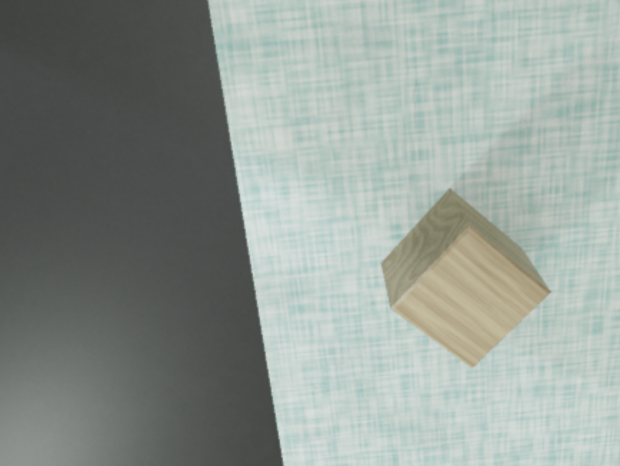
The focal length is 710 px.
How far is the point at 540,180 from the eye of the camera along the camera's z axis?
0.29 meters

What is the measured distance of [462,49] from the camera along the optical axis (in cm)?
27.2

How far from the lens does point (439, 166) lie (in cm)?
29.0

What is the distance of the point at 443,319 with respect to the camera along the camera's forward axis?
0.27 m

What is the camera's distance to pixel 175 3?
268 millimetres

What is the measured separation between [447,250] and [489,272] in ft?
0.06

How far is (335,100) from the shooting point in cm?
28.0

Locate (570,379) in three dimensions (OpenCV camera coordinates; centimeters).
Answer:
(12.5, 7.0, 32.8)

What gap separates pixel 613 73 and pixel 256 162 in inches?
5.72

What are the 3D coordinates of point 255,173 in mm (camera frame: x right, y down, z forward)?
(-22, -24, 292)

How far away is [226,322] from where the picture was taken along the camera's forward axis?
318 mm

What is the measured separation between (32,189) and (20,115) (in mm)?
30

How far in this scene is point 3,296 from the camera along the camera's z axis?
31.3cm

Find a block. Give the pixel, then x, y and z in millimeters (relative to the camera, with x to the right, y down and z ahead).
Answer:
(462, 279), at (57, 17, 260)
